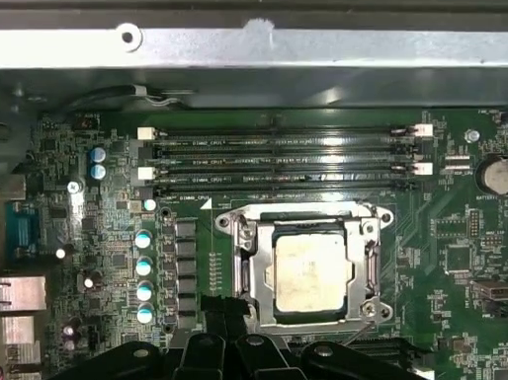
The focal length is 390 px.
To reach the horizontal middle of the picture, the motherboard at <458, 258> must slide left.
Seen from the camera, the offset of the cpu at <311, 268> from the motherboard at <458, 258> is 0.092 m left, 0.002 m down and 0.013 m back.
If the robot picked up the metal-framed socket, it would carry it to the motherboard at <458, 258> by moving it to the right in the frame.
